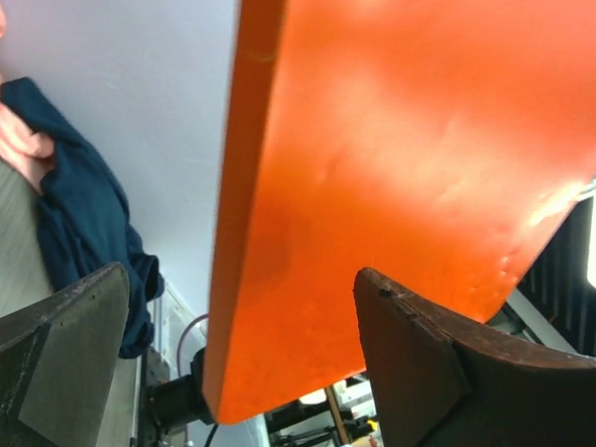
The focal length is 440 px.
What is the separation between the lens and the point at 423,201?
7.36 inches

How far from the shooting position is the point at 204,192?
772mm

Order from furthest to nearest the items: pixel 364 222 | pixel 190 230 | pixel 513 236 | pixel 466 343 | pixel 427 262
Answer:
pixel 190 230, pixel 513 236, pixel 427 262, pixel 364 222, pixel 466 343

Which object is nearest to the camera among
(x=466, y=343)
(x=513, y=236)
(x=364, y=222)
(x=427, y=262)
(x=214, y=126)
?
(x=466, y=343)

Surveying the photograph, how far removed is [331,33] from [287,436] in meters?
3.515

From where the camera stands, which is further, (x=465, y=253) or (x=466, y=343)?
(x=465, y=253)

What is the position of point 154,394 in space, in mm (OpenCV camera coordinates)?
(-199, 237, 585)

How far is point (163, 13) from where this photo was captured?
0.590 m

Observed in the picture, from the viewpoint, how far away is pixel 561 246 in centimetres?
339.2

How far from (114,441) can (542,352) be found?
53.6 cm

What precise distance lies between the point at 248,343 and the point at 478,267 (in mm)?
149

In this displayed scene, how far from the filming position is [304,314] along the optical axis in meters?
0.181

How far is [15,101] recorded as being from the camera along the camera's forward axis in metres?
0.541

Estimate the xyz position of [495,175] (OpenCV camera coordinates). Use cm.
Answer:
(8.9, -2.2, 21.0)

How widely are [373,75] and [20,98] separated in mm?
586

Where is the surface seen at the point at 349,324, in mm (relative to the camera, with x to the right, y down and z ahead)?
(23, 46, 205)

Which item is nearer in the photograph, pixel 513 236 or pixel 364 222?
pixel 364 222

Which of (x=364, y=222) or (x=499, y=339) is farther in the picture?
(x=364, y=222)

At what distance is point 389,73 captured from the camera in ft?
0.456

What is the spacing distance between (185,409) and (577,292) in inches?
140.92

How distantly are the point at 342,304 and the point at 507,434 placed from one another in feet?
0.419

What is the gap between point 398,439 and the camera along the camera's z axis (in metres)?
0.107

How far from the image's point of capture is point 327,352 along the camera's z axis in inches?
8.26
